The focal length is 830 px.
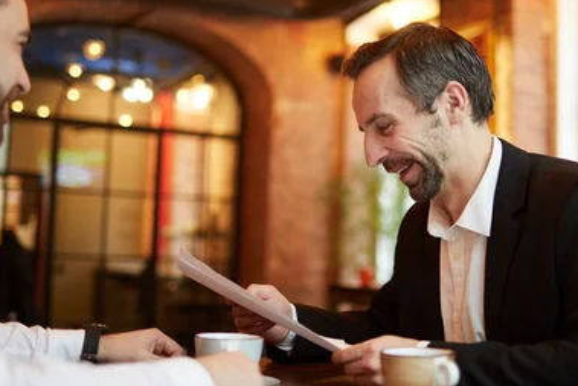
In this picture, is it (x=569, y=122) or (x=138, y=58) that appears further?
(x=138, y=58)

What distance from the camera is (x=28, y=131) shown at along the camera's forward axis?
7925mm

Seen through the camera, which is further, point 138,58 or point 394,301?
point 138,58

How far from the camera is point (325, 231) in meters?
8.26

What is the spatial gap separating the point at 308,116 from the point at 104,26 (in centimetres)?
219

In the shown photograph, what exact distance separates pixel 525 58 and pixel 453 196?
4500mm

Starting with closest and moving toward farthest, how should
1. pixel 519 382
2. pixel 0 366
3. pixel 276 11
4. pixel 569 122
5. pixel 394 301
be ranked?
pixel 0 366 → pixel 519 382 → pixel 394 301 → pixel 569 122 → pixel 276 11

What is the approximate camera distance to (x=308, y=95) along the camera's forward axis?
8296 mm

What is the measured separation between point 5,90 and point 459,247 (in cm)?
105

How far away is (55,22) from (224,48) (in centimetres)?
160

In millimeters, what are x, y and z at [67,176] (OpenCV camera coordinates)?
(-2113, -163, 8084)

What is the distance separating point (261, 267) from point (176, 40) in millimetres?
2465

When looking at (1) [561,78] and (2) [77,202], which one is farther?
(2) [77,202]

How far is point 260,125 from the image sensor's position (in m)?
8.41

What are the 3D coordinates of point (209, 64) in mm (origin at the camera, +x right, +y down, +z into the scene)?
(-821, -1330, 8651)

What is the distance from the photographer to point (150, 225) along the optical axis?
8.40m

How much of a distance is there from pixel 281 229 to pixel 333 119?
124cm

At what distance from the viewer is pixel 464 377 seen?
4.72 feet

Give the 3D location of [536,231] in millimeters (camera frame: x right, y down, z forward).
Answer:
(504, 78, 1680)

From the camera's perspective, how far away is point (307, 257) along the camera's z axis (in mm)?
8163

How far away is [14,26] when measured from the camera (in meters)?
1.36

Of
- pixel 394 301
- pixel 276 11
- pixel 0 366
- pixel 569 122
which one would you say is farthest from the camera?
pixel 276 11

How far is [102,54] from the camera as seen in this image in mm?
8255
